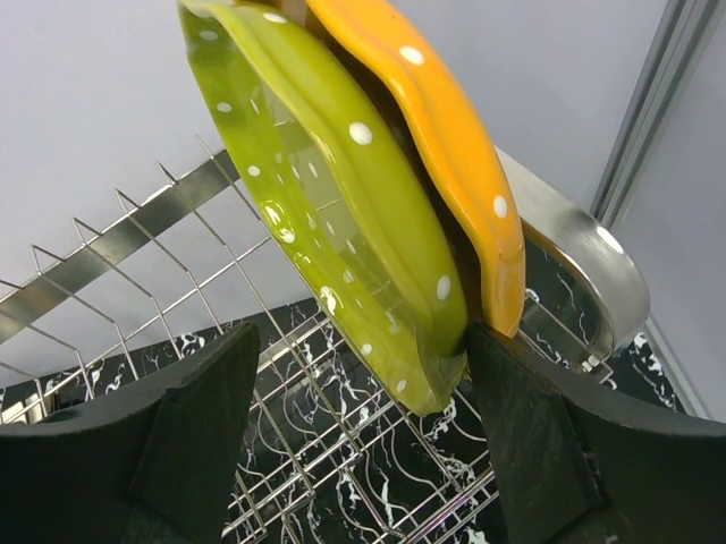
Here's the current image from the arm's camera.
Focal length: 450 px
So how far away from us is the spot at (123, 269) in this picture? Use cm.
50.5 cm.
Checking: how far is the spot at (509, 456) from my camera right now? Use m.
0.108 m.
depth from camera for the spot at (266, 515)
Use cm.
53.1 cm.
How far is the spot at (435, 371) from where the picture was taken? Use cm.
14.5 cm.
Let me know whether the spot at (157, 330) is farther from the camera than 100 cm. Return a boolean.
False
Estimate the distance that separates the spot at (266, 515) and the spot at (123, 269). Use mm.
336 mm.
